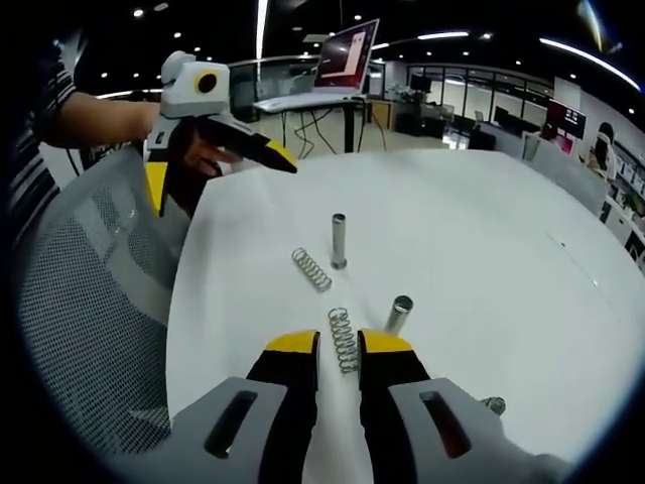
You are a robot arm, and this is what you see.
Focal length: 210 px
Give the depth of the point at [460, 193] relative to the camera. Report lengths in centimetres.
35.5cm.

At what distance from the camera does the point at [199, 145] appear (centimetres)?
21.6cm.

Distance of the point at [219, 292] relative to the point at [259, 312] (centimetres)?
5.2cm.

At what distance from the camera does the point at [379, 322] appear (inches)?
6.5in.

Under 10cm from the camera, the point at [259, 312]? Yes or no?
No.

